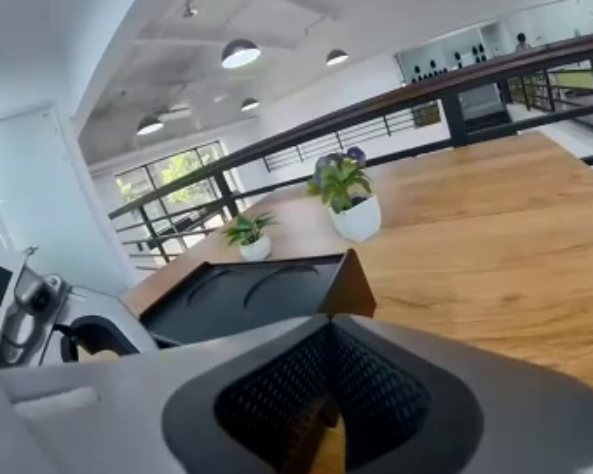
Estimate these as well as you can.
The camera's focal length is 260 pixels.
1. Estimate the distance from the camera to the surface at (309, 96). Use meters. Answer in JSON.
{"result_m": 5.643}
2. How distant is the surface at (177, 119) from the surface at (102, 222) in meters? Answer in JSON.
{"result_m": 3.578}
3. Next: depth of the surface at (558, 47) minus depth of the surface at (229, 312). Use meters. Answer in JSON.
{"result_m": 0.143}
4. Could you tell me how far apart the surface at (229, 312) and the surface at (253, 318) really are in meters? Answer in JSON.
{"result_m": 0.038}
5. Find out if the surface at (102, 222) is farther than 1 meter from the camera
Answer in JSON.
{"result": true}
